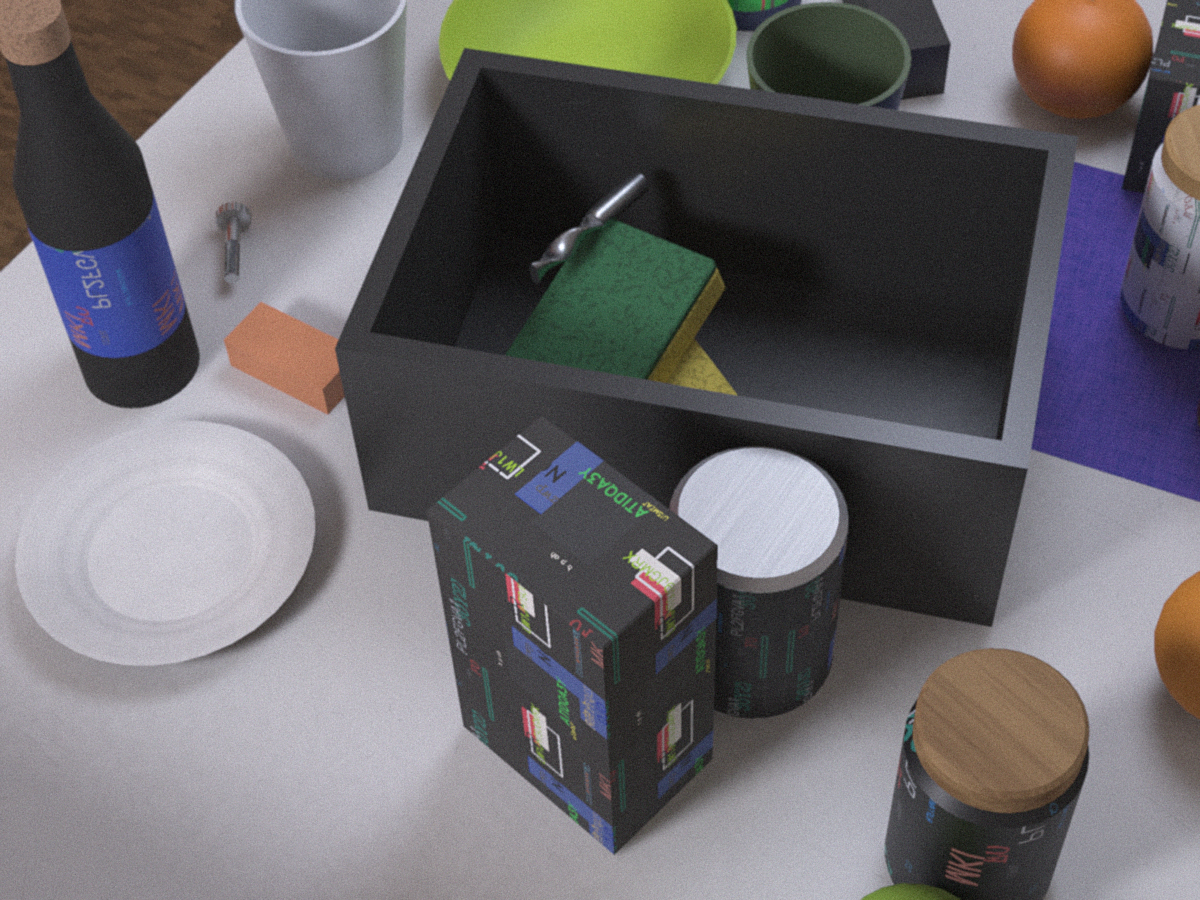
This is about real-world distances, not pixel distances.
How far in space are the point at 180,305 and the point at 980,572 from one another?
40.9 centimetres

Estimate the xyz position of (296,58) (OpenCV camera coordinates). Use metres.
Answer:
(-0.155, -0.199, 1.023)

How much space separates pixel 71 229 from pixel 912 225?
403 mm

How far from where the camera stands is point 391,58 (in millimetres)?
1051

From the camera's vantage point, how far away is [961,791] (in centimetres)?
74.2

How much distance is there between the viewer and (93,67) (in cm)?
241.9

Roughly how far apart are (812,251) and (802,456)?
208 millimetres

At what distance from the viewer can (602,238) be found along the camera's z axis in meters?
0.979

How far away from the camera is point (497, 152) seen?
40.41 inches

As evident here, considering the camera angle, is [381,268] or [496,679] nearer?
[496,679]

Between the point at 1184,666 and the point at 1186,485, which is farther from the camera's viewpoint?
the point at 1186,485

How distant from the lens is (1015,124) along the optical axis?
1.118 meters

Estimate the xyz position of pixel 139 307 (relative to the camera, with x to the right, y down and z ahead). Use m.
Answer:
(-0.220, -0.068, 0.961)

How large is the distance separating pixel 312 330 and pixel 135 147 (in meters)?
0.139

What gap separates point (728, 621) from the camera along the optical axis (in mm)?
829

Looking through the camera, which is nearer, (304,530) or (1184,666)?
(1184,666)

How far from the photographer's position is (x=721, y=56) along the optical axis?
1.122 m
